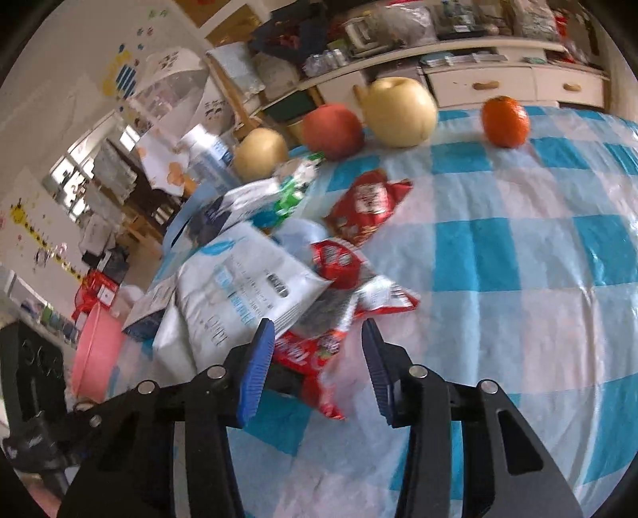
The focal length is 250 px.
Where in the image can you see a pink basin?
(95,354)

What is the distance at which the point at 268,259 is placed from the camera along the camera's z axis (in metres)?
0.158

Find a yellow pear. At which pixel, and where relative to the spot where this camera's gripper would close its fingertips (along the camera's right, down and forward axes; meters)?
(259, 153), offset (-0.081, -0.180, 0.161)

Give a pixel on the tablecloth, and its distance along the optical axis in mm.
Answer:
(498,255), 123 mm

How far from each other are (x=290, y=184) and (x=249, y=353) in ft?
0.620

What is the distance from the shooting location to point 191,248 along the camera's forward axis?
0.343 meters

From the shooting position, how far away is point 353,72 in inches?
35.57

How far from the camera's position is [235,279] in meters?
0.154

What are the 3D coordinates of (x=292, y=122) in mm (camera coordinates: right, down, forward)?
(-178, -863, 1321)

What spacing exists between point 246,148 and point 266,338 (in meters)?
0.277

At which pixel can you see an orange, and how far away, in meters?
(504, 122), 0.145 meters

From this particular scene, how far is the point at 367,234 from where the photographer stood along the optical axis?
17.7cm

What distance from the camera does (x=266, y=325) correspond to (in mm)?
111

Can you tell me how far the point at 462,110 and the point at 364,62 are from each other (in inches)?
37.88

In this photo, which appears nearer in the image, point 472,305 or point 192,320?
point 472,305

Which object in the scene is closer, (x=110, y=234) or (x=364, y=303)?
(x=364, y=303)

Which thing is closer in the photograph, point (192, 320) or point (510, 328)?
point (510, 328)

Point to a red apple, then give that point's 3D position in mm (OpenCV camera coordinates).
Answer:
(333, 129), at (13, -150, 244)

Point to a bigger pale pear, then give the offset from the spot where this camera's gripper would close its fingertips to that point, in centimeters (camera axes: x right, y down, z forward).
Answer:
(401, 112), offset (7.6, -18.2, 6.5)

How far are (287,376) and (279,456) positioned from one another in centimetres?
6.1

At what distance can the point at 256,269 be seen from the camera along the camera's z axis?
0.505ft

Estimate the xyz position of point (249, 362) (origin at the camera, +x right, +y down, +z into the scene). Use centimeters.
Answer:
(-2.6, 3.7, 8.3)

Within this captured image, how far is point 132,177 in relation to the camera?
0.953 meters
